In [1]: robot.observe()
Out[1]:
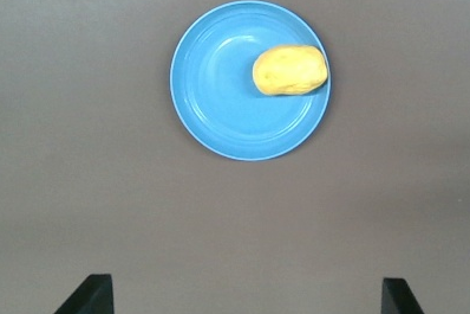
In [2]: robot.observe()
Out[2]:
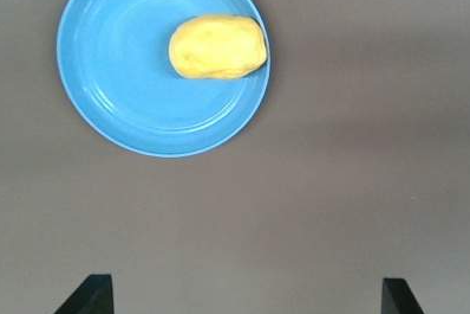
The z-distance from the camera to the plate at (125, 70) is 45.1 cm.
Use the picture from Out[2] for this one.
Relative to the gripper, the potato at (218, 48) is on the left.
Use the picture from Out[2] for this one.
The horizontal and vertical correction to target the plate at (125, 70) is 14.0 cm to the left and 7.4 cm up.
